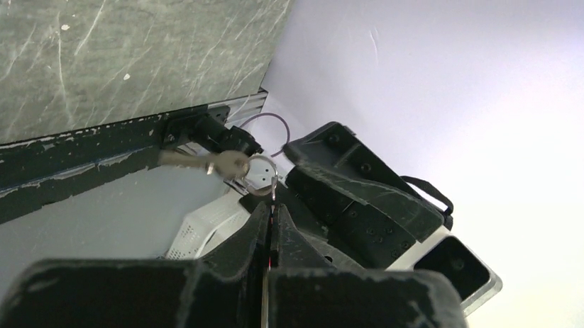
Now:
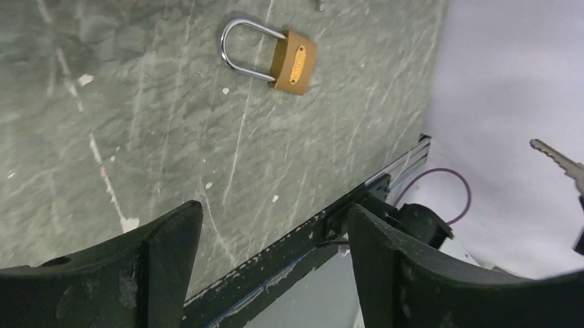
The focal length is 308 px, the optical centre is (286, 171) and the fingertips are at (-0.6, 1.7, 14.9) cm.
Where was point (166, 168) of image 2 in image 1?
out of view
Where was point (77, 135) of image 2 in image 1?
out of view
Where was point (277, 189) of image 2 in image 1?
[130, 68]
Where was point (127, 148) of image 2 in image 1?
out of view
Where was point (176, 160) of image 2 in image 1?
out of view
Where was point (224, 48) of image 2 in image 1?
out of view
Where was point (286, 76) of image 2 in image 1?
out of view
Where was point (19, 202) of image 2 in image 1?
out of view
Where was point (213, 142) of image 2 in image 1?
out of view
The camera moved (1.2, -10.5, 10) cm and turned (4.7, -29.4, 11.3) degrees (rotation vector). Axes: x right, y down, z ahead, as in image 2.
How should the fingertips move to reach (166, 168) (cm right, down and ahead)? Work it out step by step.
Match in image 1: out of view, so can't triangulate
Depth ≈ 27.0 cm
Right of the camera = (x - centre x) × depth / focal length = (166 - 286) × 27.0 / 308 = -10.5 cm
Down from the camera = (y - centre y) × depth / focal length = (168 - 171) × 27.0 / 308 = -0.3 cm
From the fingertips = (right, down, depth) - fingertips = (-10.5, -0.3, 27.0) - (-0.6, 1.7, 14.9) = (-9.9, -2.0, 12.1) cm
Between the fingers? no
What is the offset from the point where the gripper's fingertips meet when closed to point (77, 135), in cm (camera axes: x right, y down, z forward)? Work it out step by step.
Match in image 1: out of view, so can't triangulate
Depth ≈ 21.2 cm
Right of the camera ≈ -14.6 cm
Down from the camera ≈ -2.5 cm
From the fingertips = (right, down, depth) - fingertips = (-14.6, -2.5, 21.2) - (-0.6, 1.7, 14.9) = (-14.0, -4.2, 6.3) cm
Between the fingers? no
